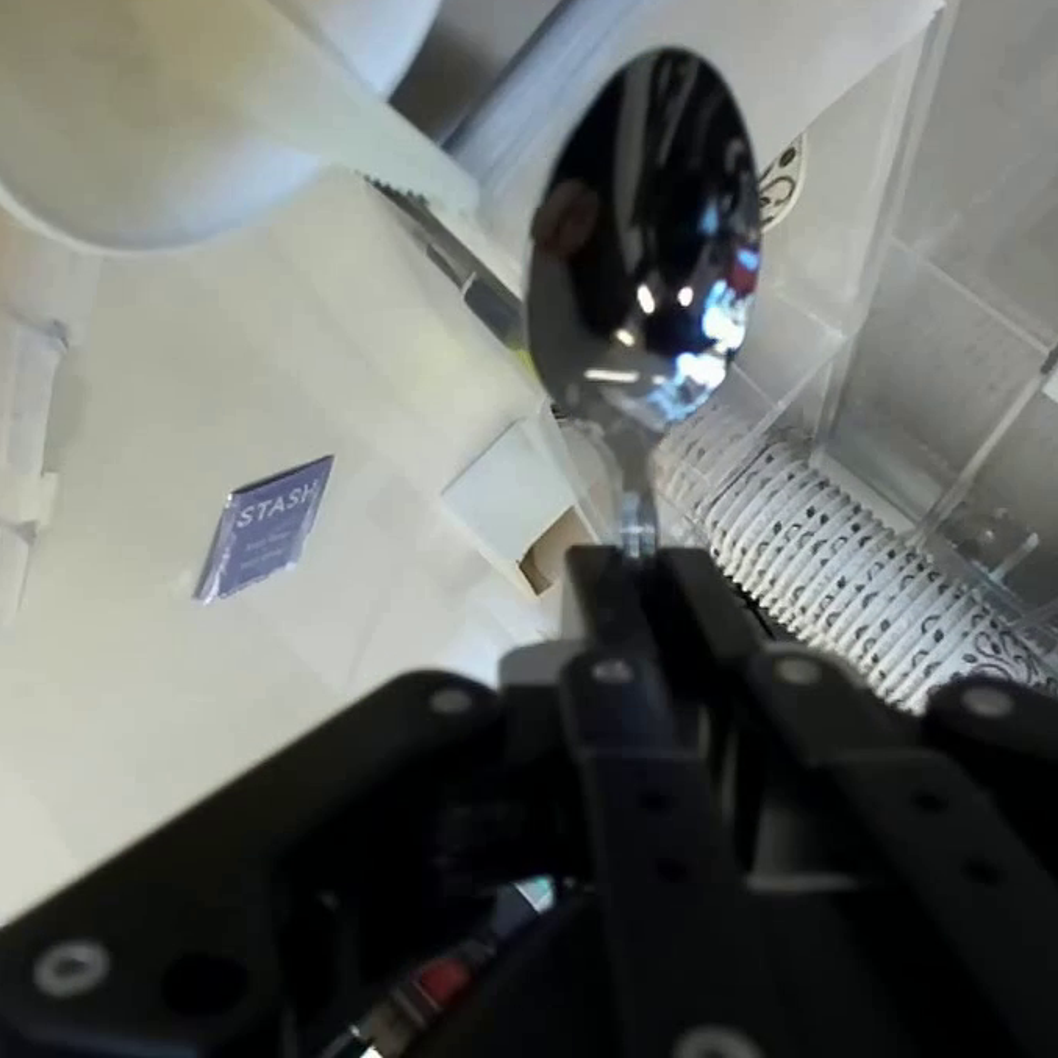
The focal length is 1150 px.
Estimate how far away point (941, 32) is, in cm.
42.3
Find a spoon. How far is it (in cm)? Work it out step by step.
Pixel: (647, 219)
Edge pixels: (530, 276), (745, 323)
Apparent size = sqrt((745 - 530)^2 + (323 - 276)^2) = 220 px
Actual size ≈ 3.2 cm
Depth = focal length * actual size / apparent size = 1150 * 3.2 / 220 = 16.7 cm
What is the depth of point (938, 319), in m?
0.614
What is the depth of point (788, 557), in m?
0.792
